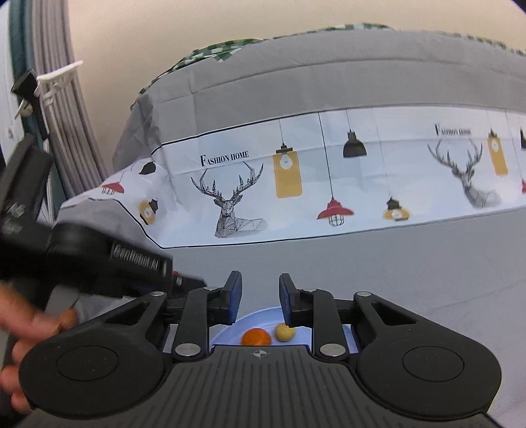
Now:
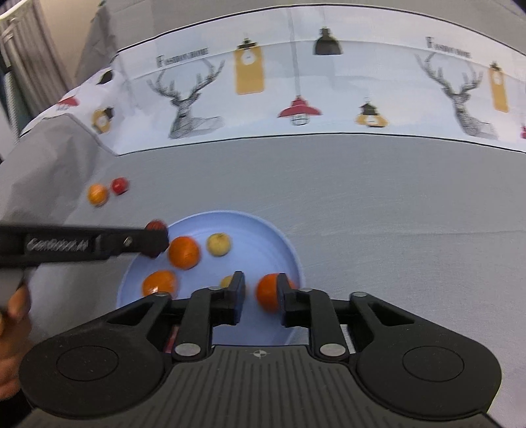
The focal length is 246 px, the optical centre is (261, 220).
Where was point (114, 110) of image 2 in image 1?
[158, 203]
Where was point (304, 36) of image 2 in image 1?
[334, 140]
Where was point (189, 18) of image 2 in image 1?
[230, 119]
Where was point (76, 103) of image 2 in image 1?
[122, 190]
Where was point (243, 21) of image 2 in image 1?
[279, 126]
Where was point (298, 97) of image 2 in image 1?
[333, 199]
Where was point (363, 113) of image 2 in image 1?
[389, 208]
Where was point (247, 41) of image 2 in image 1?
[284, 146]
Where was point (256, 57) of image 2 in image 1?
[293, 161]
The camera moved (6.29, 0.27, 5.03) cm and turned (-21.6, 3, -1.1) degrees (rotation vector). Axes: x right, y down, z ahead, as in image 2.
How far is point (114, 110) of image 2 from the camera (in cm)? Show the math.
Same point in image 1: (158, 203)
Lens distortion: too large to triangulate
Depth ~ 47.5 cm
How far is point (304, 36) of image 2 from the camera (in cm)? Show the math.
Same point in image 1: (334, 140)
Lens distortion: too large to triangulate
Depth ~ 38.9 cm
